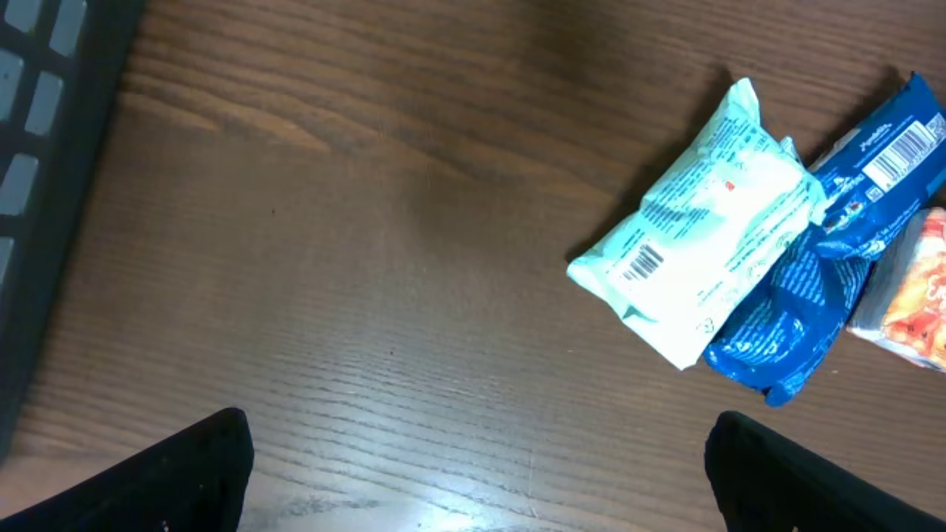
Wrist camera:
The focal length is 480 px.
**The blue packet at (881, 170) is on the left or the right of the end effector?**
right

**Is the barcode at (648, 259) leftward or rightward of the gripper?**
right

**Ignoring left-right and up-down, how far ahead of the fingers along the gripper's axis is the barcode at (648, 259)? Answer in cm.**
14.7

**how far is the blue packet at (881, 170) in front of gripper along the direction its pointing
Answer in cm.**
16.6

